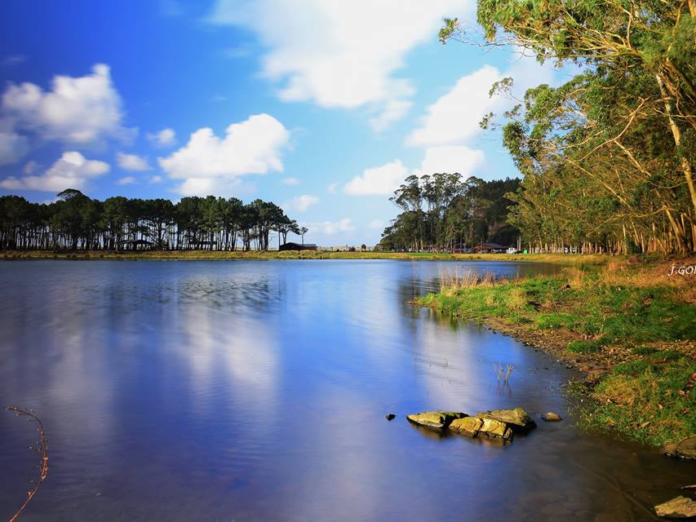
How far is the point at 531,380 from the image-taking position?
12.3 meters

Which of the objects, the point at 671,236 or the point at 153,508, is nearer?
the point at 153,508

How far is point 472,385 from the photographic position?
1216cm

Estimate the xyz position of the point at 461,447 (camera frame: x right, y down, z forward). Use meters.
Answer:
(1.89, 3.12, 8.32)

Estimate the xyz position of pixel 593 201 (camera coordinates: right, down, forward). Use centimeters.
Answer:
(1730, -417, 3540)

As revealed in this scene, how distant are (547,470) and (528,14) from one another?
16787mm

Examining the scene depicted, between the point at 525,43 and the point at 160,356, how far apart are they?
59.0 feet

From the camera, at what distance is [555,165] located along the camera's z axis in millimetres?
46851

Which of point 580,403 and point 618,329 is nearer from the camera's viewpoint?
point 580,403

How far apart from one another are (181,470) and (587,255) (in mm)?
81546

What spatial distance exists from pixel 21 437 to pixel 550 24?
2074cm

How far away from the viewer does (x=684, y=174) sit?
2776cm

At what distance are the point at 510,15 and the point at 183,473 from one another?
18190mm

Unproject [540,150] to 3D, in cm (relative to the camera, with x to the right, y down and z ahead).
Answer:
(1001, -575, 2605)

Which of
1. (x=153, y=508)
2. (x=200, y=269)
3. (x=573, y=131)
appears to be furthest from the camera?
(x=200, y=269)

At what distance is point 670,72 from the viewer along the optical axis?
21.0m

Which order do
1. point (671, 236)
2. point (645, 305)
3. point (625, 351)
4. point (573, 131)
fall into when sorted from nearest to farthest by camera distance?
point (625, 351)
point (645, 305)
point (573, 131)
point (671, 236)

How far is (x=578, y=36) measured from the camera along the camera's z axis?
1867 cm

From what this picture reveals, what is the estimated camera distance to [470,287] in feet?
95.4

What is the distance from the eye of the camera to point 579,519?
20.2 feet

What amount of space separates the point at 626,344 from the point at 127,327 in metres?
18.8

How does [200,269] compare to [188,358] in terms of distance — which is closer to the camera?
[188,358]

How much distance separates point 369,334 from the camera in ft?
65.7
